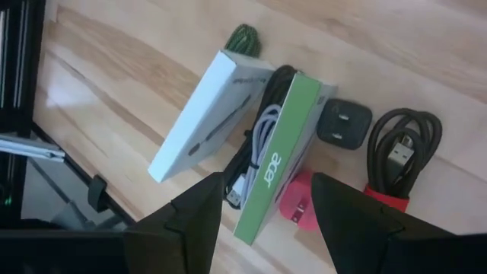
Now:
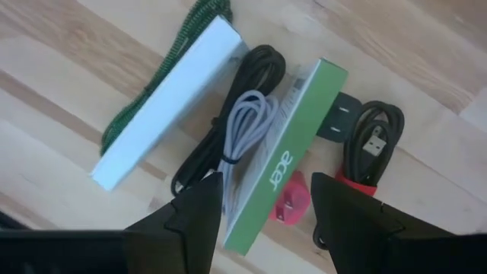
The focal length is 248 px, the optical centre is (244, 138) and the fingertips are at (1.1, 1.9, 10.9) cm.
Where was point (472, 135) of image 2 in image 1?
out of view
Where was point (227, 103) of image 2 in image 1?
[257, 117]
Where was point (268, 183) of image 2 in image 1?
[264, 180]
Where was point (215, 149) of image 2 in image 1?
[248, 157]
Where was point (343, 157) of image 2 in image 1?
[367, 166]
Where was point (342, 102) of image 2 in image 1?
[346, 110]
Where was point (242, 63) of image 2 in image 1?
[268, 83]
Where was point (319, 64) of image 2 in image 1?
[295, 77]
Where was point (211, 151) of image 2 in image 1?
[245, 159]
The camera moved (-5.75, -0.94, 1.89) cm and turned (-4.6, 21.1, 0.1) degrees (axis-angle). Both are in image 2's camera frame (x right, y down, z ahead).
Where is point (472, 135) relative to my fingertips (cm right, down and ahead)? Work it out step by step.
In image 1: out of view, so can't triangulate
Estimated depth ≈ 19.6 cm
Right of the camera ≈ 18.2 cm
Down from the camera ≈ -0.2 cm
From the fingertips = (right, down, depth) − fingertips = (18.2, -0.2, 19.6) − (1.1, 1.9, 10.9) = (17.1, -2.1, 8.7) cm
Would the fingertips close on that exact spot? no
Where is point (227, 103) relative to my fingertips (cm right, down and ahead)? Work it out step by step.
In image 1: (257, 117)
Lens distortion: small
Without the rotation = (257, 117) rotated by (4.6, -21.1, -0.1) degrees = (162, 95)
Shift in x = 162 − 227 = -65 px
Pixels from centre = 162 − 244 = -82 px
Depth = (focal length × move right − pixels from centre × move ahead) ÷ shift = (248 × (-5.75) − (-82) × 1.89) ÷ (-65) = (-1426 − (-154.98)) ÷ (-65) = -1271.02 ÷ (-65) = 19.6 cm
Right of the camera = (x − centre x) × depth ÷ focal length = (227 − 244) × 19.6 ÷ 248 = -1.3 cm
Down from the camera = (y − centre y) × depth ÷ focal length = (103 − 138) × 19.6 ÷ 248 = -2.8 cm
From the fingertips = (right, down, depth) − fingertips = (-1.3, -2.8, 19.6) − (1.1, 1.9, 10.9) = (-2.4, -4.7, 8.7) cm
Would the fingertips close on that exact spot? no
